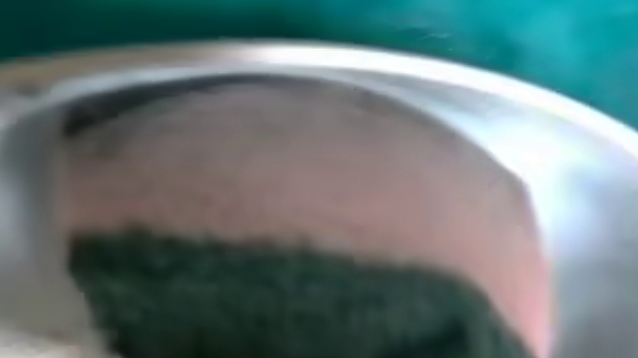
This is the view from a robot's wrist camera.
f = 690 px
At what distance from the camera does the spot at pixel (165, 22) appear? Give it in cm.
It's about 6.6cm away.
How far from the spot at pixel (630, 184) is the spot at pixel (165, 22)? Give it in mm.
About 67mm apart.
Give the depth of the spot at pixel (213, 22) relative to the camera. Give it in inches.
Somewhere near 2.7in.
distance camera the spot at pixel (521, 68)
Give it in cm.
Close to 8.3cm.
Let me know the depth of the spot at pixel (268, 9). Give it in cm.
It's roughly 6.9cm from the lens.
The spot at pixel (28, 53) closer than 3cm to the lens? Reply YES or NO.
NO
